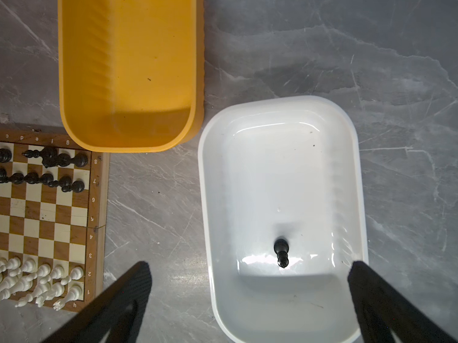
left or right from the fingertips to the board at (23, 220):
left
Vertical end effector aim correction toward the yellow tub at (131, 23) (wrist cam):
up
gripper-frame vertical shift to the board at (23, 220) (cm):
13.2 down
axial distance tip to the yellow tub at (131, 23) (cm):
28.1
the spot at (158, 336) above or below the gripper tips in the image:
below
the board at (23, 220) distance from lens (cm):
30.4
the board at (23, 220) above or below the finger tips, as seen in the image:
above
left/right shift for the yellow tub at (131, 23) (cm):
16.4 to the left
